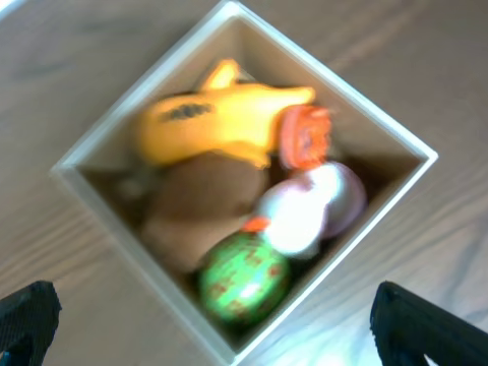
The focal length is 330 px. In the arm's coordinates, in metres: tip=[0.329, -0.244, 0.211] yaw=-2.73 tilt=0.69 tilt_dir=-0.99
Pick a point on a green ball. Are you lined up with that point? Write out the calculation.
Green ball: at (244, 277)
Spot straight below the gripper: (234, 276)
Offset right in the image ~ 0.007 m
Offset up in the image ~ -0.001 m
Image right, in the arm's axes = (cos(yaw), sin(yaw)) = (cos(-2.73), sin(-2.73)) = (-0.916, -0.400)
Image up, in the arm's axes = (-sin(yaw), cos(yaw)) = (0.400, -0.916)
Move = offset right * image right + offset up * image up = 0.007 * (-0.916, -0.400) + (-0.001) * (0.400, -0.916) = (-0.007, -0.002) m
New position = tip + move = (0.329, -0.244) + (-0.007, -0.002) = (0.322, -0.246) m
Distance to move = sqrt((-0.007)**2 + (-0.002)**2) = 0.007 m
Lined up (within 0.02 m)? 0.007 < 0.02, so yes
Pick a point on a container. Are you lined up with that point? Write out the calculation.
Container: at (87, 193)
Spot straight below the gripper: (234, 276)
Offset right in the image ~ -0.106 m
Offset up in the image ~ 0.057 m
Image right, in the arm's axes = (cos(yaw), sin(yaw)) = (cos(-2.73), sin(-2.73)) = (-0.916, -0.400)
Image up, in the arm's axes = (-sin(yaw), cos(yaw)) = (0.400, -0.916)
Move = offset right * image right + offset up * image up = -0.106 * (-0.916, -0.400) + 0.057 * (0.400, -0.916) = (0.120, -0.010) m
New position = tip + move = (0.329, -0.244) + (0.120, -0.010) = (0.449, -0.254) m
Distance to move = sqrt(0.120**2 + (-0.010)**2) = 0.120 m
Lined up (within 0.02 m)? 0.120 >= 0.02, so no
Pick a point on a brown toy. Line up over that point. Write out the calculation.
Brown toy: at (201, 203)
Spot straight below the gripper: (234, 276)
Offset right in the image ~ -0.024 m
Offset up in the image ~ 0.052 m
Image right, in the arm's axes = (cos(yaw), sin(yaw)) = (cos(-2.73), sin(-2.73)) = (-0.916, -0.400)
Image up, in the arm's axes = (-sin(yaw), cos(yaw)) = (0.400, -0.916)
Move = offset right * image right + offset up * image up = -0.024 * (-0.916, -0.400) + 0.052 * (0.400, -0.916) = (0.043, -0.038) m
New position = tip + move = (0.329, -0.244) + (0.043, -0.038) = (0.372, -0.282) m
Distance to move = sqrt(0.043**2 + (-0.038)**2) = 0.057 m
Already lined up (within 0.02 m)? 0.057 >= 0.02, so no
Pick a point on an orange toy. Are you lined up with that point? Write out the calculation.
Orange toy: at (303, 137)
Spot straight below the gripper: (234, 276)
Offset right in the image ~ 0.055 m
Offset up in the image ~ 0.105 m
Image right, in the arm's axes = (cos(yaw), sin(yaw)) = (cos(-2.73), sin(-2.73)) = (-0.916, -0.400)
Image up, in the arm's axes = (-sin(yaw), cos(yaw)) = (0.400, -0.916)
Move = offset right * image right + offset up * image up = 0.055 * (-0.916, -0.400) + 0.105 * (0.400, -0.916) = (-0.008, -0.118) m
New position = tip + move = (0.329, -0.244) + (-0.008, -0.118) = (0.321, -0.362) m
Distance to move = sqrt((-0.008)**2 + (-0.118)**2) = 0.118 m
Lined up (within 0.02 m)? 0.118 >= 0.02, so no
